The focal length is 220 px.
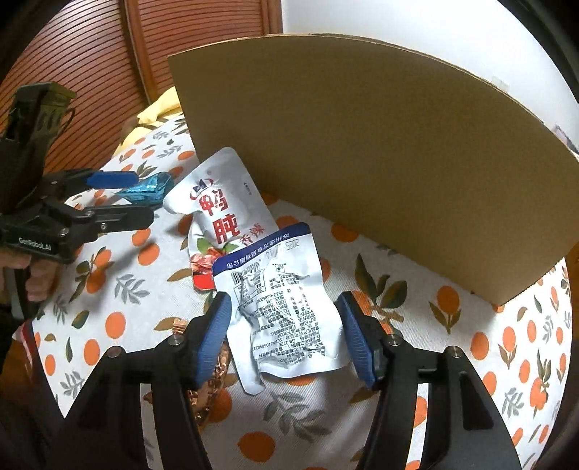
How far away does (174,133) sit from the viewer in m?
0.281

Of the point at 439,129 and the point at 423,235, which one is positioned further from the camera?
the point at 423,235

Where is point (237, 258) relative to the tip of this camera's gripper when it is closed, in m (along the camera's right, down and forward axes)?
(-0.029, -0.025, 0.006)

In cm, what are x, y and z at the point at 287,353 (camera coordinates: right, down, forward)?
(0.2, 5.2, 9.4)

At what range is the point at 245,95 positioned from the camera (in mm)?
113

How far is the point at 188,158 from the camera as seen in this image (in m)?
0.228

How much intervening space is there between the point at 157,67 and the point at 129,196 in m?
0.719

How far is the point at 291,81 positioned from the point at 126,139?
53.1 cm

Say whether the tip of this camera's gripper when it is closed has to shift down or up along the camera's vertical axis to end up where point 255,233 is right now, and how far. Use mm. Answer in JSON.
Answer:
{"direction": "up", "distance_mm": 41}

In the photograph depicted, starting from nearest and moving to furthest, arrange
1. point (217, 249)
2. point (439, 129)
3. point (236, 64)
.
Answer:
point (439, 129) → point (236, 64) → point (217, 249)

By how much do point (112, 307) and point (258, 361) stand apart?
120mm

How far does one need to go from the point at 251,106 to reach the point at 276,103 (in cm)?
2.0

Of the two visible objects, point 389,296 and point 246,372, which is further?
point 389,296

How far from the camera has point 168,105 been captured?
0.481 metres

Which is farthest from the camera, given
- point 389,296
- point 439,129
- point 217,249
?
point 217,249

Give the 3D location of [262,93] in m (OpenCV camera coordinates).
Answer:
(-0.012, -0.082, 0.106)

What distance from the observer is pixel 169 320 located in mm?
121

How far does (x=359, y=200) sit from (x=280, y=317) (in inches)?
3.26

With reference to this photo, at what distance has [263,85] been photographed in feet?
0.330

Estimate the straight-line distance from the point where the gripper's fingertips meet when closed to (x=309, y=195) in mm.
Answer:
74

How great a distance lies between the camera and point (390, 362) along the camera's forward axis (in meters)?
0.063

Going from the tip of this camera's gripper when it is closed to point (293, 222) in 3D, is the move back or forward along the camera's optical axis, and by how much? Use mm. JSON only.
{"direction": "forward", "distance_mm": 34}

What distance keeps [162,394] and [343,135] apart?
0.130m

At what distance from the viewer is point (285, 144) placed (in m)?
0.129

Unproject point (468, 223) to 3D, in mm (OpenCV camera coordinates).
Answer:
(98, -8, 88)

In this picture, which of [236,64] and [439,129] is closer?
[439,129]

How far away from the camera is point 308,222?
6.38 inches
